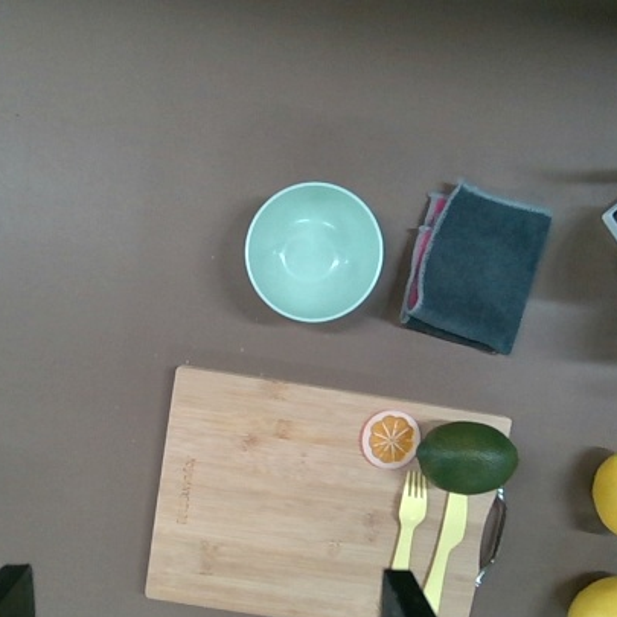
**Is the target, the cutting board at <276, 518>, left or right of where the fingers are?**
right

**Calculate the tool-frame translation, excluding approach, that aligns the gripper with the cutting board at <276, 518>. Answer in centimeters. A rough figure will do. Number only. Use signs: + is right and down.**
[4, 14]

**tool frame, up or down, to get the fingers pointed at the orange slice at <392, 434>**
down

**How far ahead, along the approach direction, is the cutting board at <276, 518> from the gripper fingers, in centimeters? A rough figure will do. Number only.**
41

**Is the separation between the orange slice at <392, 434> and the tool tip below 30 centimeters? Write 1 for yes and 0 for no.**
0

